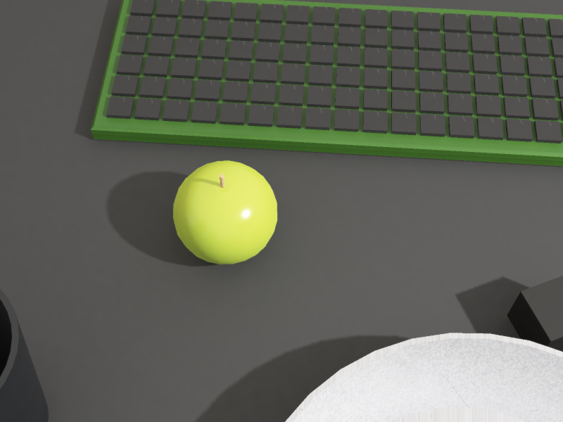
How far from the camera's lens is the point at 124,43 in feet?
1.878

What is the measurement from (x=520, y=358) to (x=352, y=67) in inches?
9.25

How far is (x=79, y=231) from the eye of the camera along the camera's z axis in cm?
51.1

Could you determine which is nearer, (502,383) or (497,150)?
(502,383)

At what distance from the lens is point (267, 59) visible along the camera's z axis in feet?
1.856

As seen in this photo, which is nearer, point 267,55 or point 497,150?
point 497,150

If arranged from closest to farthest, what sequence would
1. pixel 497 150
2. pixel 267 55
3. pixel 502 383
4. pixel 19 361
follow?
pixel 19 361 → pixel 502 383 → pixel 497 150 → pixel 267 55

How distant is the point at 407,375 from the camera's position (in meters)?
0.432

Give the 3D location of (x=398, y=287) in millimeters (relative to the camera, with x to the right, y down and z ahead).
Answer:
(71, 46, 491)

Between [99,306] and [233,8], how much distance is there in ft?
0.805

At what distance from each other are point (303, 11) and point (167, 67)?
10.9cm

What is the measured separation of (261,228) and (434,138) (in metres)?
0.143

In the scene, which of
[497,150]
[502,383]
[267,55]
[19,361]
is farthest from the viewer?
[267,55]

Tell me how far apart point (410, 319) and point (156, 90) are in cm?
22.9

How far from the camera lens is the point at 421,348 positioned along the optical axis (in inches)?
16.77

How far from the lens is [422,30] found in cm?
58.4

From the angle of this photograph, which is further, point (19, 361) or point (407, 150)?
point (407, 150)

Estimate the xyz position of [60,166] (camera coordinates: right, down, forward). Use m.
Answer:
(-0.146, -0.030, 0.537)

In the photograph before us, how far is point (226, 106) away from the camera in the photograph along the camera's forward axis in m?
0.543

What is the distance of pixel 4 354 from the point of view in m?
0.433

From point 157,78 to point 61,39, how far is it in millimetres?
95

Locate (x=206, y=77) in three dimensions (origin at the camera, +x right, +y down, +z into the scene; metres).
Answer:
(-0.052, -0.092, 0.558)

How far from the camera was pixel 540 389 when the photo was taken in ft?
1.420
